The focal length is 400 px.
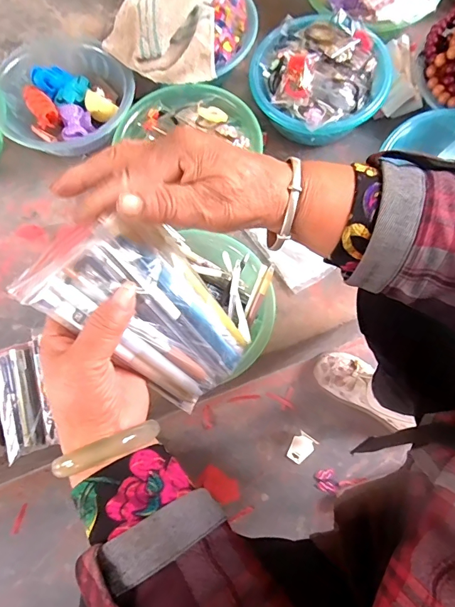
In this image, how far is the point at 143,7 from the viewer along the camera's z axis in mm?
716

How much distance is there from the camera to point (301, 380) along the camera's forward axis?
2.644ft

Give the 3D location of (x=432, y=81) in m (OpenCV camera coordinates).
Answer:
(0.326, -0.347, 0.686)

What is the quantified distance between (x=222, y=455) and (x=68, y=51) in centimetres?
80.0

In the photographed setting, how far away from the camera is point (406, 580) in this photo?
0.214 m

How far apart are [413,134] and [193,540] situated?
73.4cm

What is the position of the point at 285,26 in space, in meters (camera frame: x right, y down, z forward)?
(0.095, -0.448, 0.719)

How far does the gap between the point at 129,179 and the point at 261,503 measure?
65.6 centimetres

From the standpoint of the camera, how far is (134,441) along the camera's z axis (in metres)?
0.262

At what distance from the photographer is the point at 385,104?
0.728 metres

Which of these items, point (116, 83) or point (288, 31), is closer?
point (288, 31)

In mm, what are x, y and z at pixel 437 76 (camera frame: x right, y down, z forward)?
(334, -354, 684)

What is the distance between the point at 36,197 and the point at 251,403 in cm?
55.3

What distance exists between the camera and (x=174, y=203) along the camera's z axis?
240 mm

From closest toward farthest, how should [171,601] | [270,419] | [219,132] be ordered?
1. [171,601]
2. [219,132]
3. [270,419]

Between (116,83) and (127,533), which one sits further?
(116,83)

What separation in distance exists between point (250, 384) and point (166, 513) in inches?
22.20

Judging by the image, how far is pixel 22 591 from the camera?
674mm

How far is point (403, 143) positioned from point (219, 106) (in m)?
0.322

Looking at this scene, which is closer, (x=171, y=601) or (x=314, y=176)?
(x=171, y=601)

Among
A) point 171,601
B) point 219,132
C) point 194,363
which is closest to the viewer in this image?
point 171,601

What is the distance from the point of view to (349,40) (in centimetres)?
70.6

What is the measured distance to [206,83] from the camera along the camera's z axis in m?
0.715
